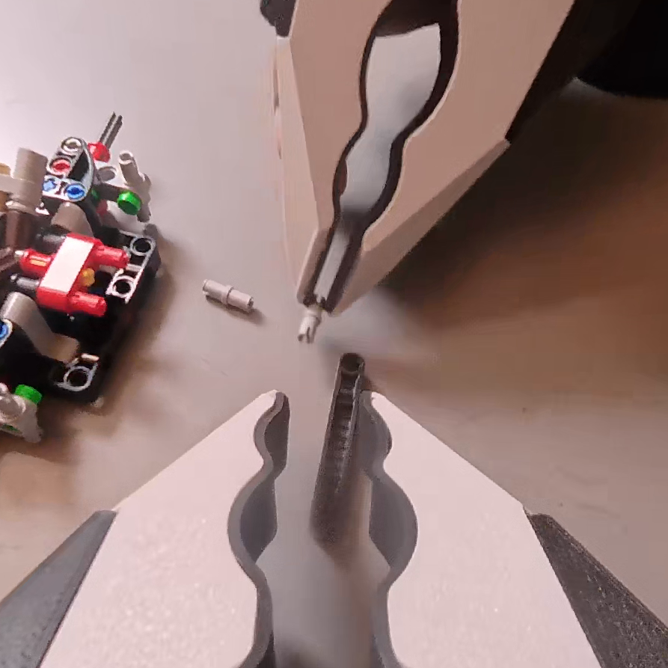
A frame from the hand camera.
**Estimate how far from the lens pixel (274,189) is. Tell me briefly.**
About 0.224 meters.

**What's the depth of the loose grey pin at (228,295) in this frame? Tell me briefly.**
Approximately 0.191 meters.

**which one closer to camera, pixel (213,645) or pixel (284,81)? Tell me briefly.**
The nearer one is pixel (213,645).

